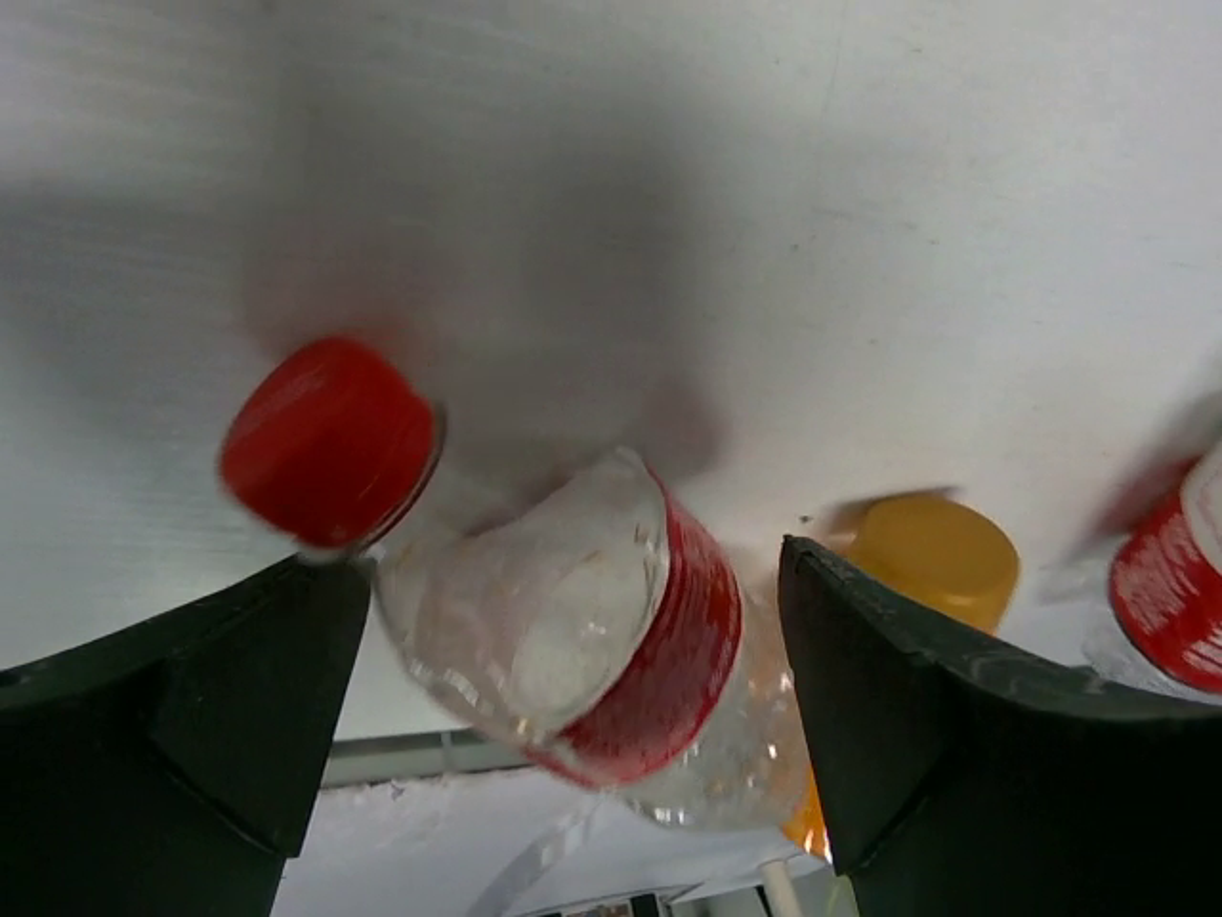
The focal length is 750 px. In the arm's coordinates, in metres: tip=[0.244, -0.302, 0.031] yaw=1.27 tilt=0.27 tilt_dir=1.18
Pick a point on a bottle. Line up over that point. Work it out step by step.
Bottle: pixel (579, 621)
Spot straight below the gripper: (569, 550)
Offset right in the image ≈ -0.002 m
Offset up in the image ≈ 0.011 m (as if seen from straight overhead; perspective puts the point's pixel below the landing spot)
Image right, in the arm's axes = (cos(yaw), sin(yaw)) = (cos(1.27), sin(1.27)) = (0.296, 0.955)
Image up, in the arm's axes = (-sin(yaw), cos(yaw)) = (-0.955, 0.296)
Move = offset right × image right + offset up × image up = -0.002 × (0.296, 0.955) + 0.011 × (-0.955, 0.296) = (-0.011, 0.001) m
Goal = tip + move = (0.244, -0.302) + (-0.011, 0.001) = (0.233, -0.301) m
Length of the move = √((-0.011)² + 0.001²) = 0.011 m
Already lined up (within 0.02 m)? 0.011 < 0.02, so yes
